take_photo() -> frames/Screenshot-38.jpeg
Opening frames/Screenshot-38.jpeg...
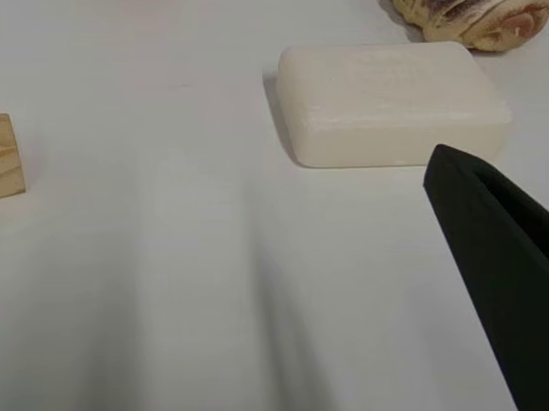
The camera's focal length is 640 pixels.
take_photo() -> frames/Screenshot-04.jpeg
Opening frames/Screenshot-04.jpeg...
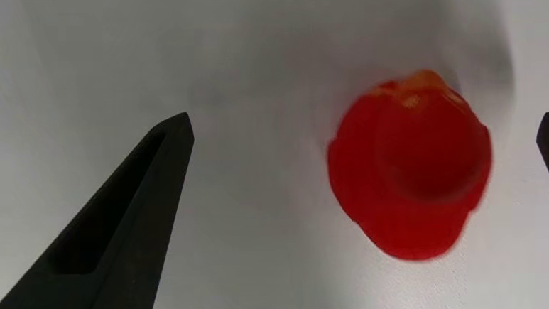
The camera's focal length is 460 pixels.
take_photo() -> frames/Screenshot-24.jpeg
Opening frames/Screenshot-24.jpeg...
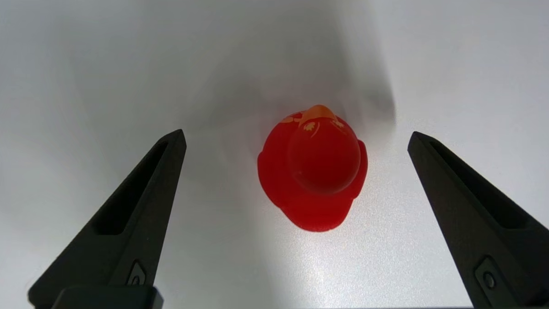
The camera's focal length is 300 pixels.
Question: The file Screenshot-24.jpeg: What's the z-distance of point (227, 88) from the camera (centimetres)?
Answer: I'd say 12.9 cm.

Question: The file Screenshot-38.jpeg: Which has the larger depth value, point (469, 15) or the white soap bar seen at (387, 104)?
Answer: Point (469, 15).

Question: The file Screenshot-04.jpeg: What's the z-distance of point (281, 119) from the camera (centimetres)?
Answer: Looks like 13.6 cm.

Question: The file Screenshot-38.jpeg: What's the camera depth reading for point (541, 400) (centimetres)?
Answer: Its depth is about 9.7 cm.

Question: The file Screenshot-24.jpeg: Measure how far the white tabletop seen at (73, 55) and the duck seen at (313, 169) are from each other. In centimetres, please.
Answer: approx 10.7 cm

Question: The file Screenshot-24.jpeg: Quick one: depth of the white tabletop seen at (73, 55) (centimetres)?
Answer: It's roughly 12.0 cm from the lens.

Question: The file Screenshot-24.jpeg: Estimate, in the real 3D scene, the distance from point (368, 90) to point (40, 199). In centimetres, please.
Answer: The distance is about 15.3 cm.

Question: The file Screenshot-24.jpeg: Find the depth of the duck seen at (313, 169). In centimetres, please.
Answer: It's roughly 9.7 cm from the lens.

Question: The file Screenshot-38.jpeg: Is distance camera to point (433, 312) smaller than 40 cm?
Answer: Yes

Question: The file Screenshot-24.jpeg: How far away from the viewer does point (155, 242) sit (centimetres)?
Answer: Looks like 8.8 cm.

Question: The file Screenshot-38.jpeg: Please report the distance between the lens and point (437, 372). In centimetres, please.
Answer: That's 21.4 cm.

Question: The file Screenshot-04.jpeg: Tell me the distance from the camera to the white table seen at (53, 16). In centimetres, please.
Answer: Roughly 13.3 cm from the viewpoint.

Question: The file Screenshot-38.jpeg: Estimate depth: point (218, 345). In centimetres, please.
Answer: Roughly 21.0 cm from the viewpoint.

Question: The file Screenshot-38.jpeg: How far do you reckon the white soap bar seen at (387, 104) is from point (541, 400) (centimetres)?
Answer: Around 19.1 cm, point to point.

